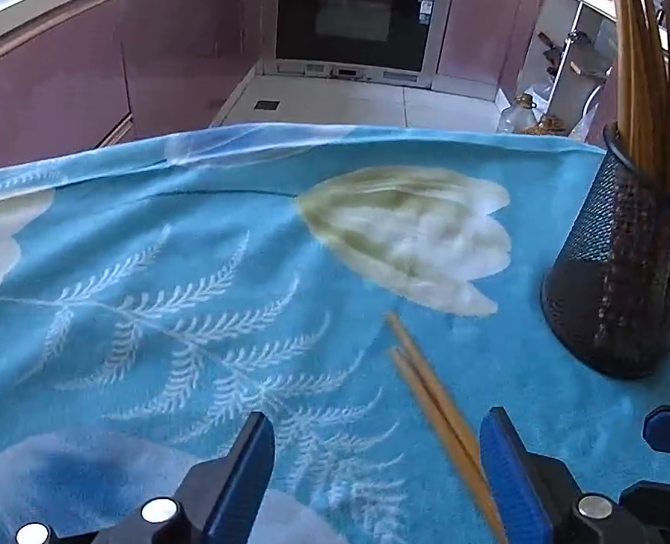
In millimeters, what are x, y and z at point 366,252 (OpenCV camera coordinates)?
(17, -10, 240)

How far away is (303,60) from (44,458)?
2395mm

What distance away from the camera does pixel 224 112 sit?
1862mm

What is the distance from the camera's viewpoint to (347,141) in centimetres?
29.8

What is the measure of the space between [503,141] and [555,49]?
168.9cm

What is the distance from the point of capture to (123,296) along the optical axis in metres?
0.21

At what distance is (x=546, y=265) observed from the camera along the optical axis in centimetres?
24.4

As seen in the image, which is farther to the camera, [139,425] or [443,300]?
[443,300]

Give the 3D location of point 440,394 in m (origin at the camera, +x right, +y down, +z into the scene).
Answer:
(0.043, 0.050, 0.181)

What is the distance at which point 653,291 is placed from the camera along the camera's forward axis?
16.0 cm

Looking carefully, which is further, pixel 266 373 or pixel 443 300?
pixel 443 300

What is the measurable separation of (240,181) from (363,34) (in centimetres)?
217.2

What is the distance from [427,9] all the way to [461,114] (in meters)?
0.57

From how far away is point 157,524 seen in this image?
71 mm

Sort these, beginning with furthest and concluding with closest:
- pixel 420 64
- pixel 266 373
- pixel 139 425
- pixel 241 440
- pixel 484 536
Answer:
pixel 420 64
pixel 266 373
pixel 139 425
pixel 484 536
pixel 241 440

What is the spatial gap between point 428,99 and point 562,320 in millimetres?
2214

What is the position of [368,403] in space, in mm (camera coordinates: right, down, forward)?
(13, 52, 178)

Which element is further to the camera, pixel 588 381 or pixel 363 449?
pixel 588 381

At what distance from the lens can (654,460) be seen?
15.7cm

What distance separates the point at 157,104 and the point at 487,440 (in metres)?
1.28

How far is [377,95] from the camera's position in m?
2.17

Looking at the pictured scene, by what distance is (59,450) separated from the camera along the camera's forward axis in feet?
0.49

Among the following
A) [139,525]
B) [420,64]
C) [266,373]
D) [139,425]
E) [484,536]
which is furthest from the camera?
[420,64]
